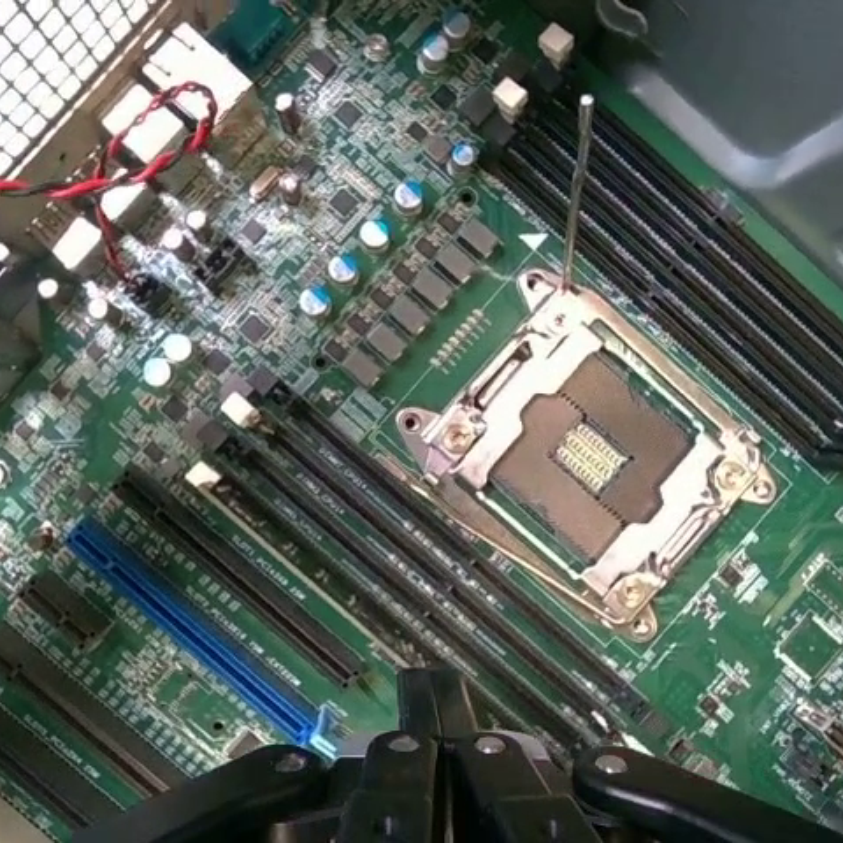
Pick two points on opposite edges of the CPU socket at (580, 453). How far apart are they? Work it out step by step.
Real span ≈ 8.3 cm
Edge pixels: (484, 369), (692, 550)
Span in the image = sqrt((692 - 484)^2 + (550 - 369)^2) = 276 px
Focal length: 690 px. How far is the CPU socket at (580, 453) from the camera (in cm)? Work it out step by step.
Distance = focal length * real span / span in the image = 690 * 8.3 / 276 = 20.8 cm
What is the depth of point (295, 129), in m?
0.206
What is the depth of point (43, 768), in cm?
20.0
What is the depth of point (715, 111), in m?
0.199
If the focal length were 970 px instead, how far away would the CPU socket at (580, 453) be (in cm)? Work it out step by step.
Distance = focal length * real span / span in the image = 970 * 8.3 / 276 = 29.2 cm
